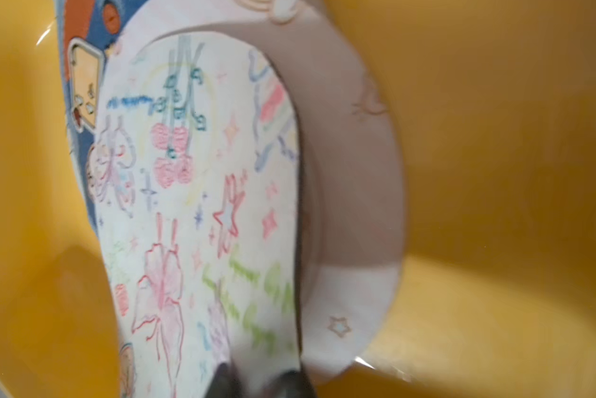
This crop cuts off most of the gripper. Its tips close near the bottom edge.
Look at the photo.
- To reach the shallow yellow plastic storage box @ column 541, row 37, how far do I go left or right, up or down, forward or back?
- For the tool tip to get to the shallow yellow plastic storage box, move it 73 mm to the right, 86 mm up and 31 mm forward.
